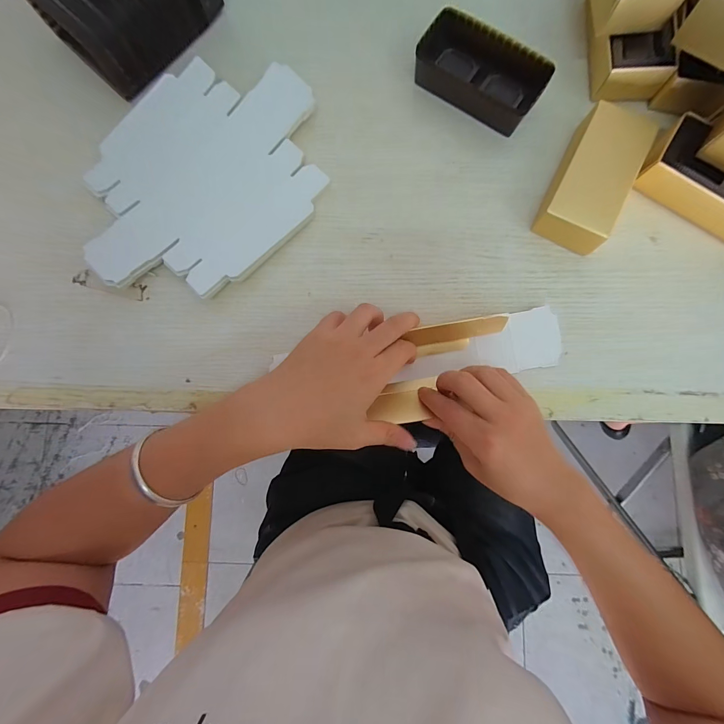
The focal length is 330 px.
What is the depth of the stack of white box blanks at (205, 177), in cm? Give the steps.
Endpoints: (87, 177), (326, 177)
Actual span ≈ 22.0 cm
Span in the image = 326 − 87 = 239 px
Depth = focal length × actual span ÷ span in the image = 330 × 22.0 ÷ 239 = 30.4 cm
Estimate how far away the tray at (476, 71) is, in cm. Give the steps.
Endpoints: (421, 36), (535, 103)
Actual span ≈ 12.1 cm
Span in the image = √((535 − 421)² + (103 − 36)²) = 132 px
Depth = focal length × actual span ÷ span in the image = 330 × 12.1 ÷ 132 = 30.2 cm
